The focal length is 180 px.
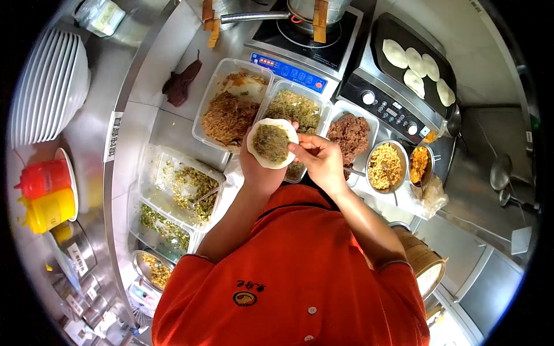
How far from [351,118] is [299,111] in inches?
7.32

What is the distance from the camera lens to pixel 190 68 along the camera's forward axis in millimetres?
590

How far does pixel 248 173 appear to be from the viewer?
34.3 centimetres

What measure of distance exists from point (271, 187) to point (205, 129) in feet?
1.188

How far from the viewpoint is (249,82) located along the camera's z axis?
613mm

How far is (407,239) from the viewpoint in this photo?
0.736m

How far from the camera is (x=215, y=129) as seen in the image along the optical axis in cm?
57.0

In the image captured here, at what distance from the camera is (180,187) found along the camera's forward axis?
0.656 m

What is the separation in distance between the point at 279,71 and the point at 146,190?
2.388ft

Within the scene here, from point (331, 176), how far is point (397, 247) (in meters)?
0.228

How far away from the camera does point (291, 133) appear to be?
35.0 cm

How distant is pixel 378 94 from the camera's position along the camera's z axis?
0.481 metres

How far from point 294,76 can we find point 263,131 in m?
0.319

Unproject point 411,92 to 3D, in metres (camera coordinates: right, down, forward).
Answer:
(0.433, -0.243, 0.406)

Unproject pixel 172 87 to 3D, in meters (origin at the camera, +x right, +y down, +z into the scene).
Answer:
(-0.431, -0.336, 0.596)

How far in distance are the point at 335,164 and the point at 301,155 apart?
69 millimetres

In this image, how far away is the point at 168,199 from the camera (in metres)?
0.664

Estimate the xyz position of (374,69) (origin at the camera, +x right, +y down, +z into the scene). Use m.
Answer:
(0.294, -0.293, 0.408)
